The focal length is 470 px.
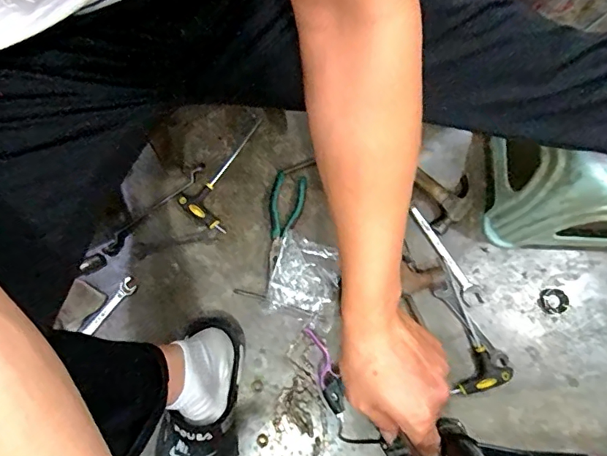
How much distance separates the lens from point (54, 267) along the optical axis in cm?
38.3

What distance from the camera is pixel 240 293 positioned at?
769mm

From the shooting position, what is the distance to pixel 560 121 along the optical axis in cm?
54.4

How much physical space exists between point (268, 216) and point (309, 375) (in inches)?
10.38

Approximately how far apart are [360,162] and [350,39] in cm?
8.3

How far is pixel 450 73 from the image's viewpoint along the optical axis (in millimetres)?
501

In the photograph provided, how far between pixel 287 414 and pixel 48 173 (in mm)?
523

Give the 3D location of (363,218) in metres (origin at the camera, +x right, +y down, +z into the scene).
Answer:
(0.045, -0.007, 0.357)

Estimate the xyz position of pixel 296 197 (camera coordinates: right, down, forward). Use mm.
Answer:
(-12, -52, 792)

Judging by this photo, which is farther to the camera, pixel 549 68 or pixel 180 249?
pixel 180 249

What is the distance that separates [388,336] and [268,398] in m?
0.413

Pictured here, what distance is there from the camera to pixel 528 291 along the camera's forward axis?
791 millimetres

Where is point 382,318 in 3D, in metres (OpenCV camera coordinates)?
(0.064, 0.074, 0.387)

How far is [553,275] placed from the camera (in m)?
0.798

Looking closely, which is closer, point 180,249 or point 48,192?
point 48,192

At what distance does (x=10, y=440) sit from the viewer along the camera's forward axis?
275 millimetres

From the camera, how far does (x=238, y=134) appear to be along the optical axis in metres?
0.814

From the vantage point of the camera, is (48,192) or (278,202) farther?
(278,202)

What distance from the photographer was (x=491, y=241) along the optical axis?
0.800 m

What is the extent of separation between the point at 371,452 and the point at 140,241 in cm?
49.9

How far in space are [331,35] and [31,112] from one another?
24.4cm

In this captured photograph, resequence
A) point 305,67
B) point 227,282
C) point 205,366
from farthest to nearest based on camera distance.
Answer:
1. point 227,282
2. point 205,366
3. point 305,67

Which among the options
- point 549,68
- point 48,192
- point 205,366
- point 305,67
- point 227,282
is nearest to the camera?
point 305,67
